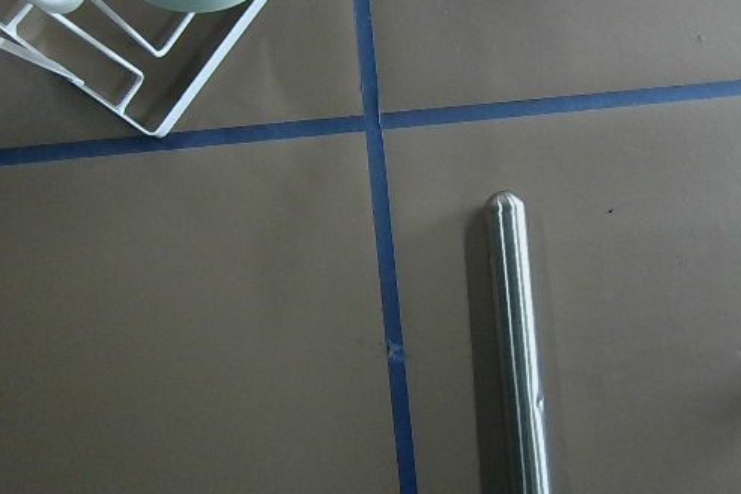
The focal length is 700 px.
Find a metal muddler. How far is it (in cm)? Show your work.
Pixel: (531, 488)
Edges: (501, 357), (537, 354)
Apparent size = sqrt((537 - 501)**2 + (357 - 354)**2) = 36 px
Physical size ~ 2.0 cm
Distance from the camera = focal length * physical size / apparent size = 700 * 2.0 / 36 = 38.9 cm
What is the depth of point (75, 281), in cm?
39.3
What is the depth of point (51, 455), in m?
0.38
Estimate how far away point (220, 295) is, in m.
0.40
